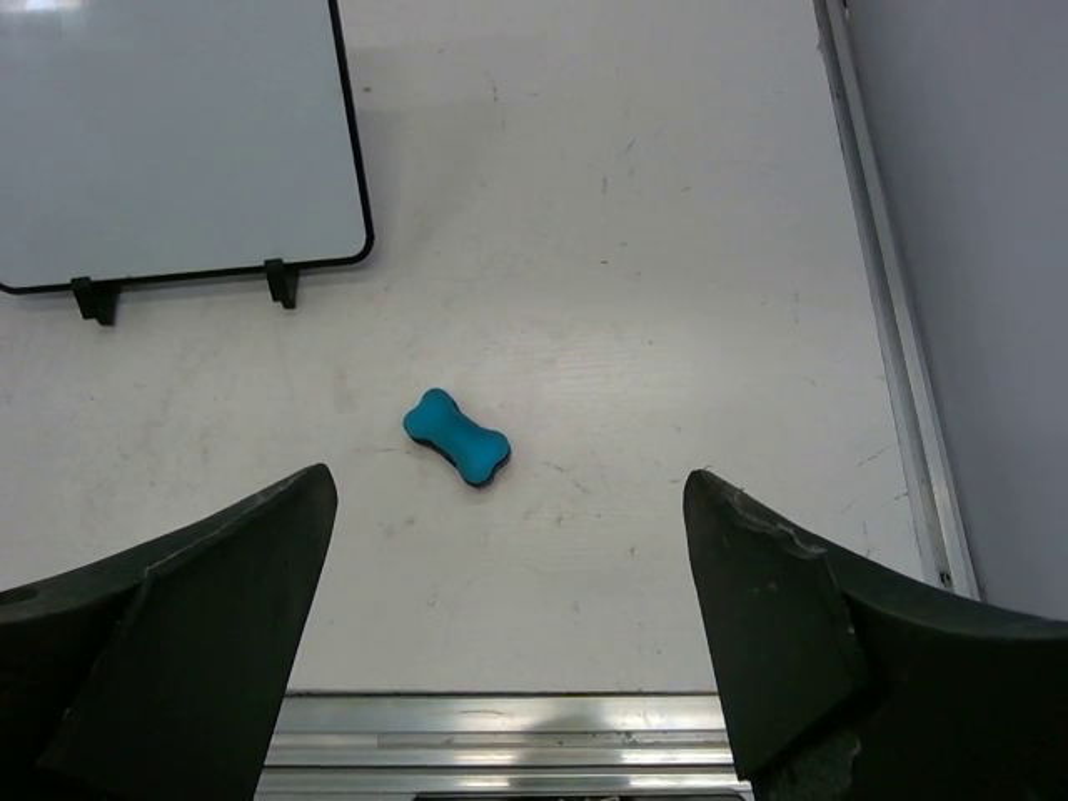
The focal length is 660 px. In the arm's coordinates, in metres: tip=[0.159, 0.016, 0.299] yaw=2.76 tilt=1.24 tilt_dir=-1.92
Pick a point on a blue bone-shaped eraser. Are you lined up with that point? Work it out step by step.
Blue bone-shaped eraser: pixel (476, 449)
Going straight down, the gripper lands at: (561, 590)
Offset right in the image ≈ -0.055 m
Offset up in the image ≈ 0.088 m
Image right, in the arm's axes = (cos(yaw), sin(yaw)) = (cos(2.76), sin(2.76)) = (-0.928, 0.372)
Image up, in the arm's axes = (-sin(yaw), cos(yaw)) = (-0.372, -0.928)
Move = offset right · image right + offset up · image up = -0.055 · (-0.928, 0.372) + 0.088 · (-0.372, -0.928) = (0.018, -0.102) m
Target = tip + move = (0.159, 0.016) + (0.018, -0.102) = (0.177, -0.086) m
Distance to move = √(0.018² + (-0.102)²) = 0.104 m
Lined up (within 0.02 m)? 0.104 ≥ 0.02, so no
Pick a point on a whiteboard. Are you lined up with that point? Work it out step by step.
Whiteboard: pixel (179, 141)
Going straight down, the gripper lands at: (561, 590)
Offset right in the image ≈ -0.261 m
Offset up in the image ≈ 0.294 m
Image right, in the arm's axes = (cos(yaw), sin(yaw)) = (cos(2.76), sin(2.76)) = (-0.928, 0.372)
Image up, in the arm's axes = (-sin(yaw), cos(yaw)) = (-0.372, -0.928)
Move = offset right · image right + offset up · image up = -0.261 · (-0.928, 0.372) + 0.294 · (-0.372, -0.928) = (0.133, -0.370) m
Target = tip + move = (0.159, 0.016) + (0.133, -0.370) = (0.292, -0.354) m
Distance to move = √(0.133² + (-0.370)²) = 0.393 m
Lined up (within 0.02 m)? 0.393 ≥ 0.02, so no
